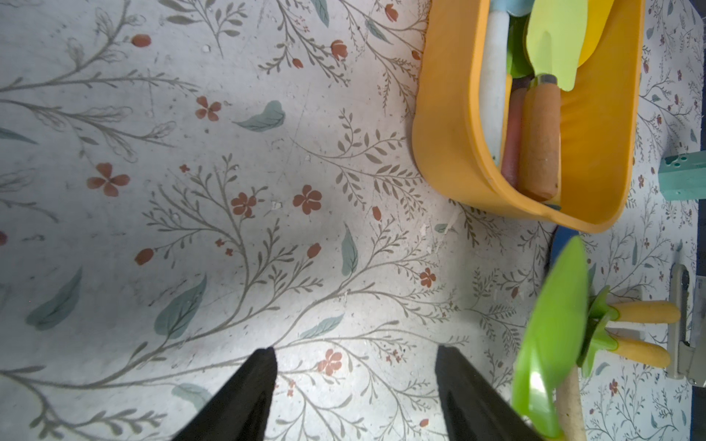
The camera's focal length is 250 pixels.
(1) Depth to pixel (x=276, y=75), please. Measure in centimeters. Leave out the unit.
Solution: 14.2
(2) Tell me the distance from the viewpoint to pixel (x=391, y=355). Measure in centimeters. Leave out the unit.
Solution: 16.9
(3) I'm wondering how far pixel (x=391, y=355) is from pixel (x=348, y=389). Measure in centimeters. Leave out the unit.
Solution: 3.4
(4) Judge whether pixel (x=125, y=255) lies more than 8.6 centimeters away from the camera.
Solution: Yes
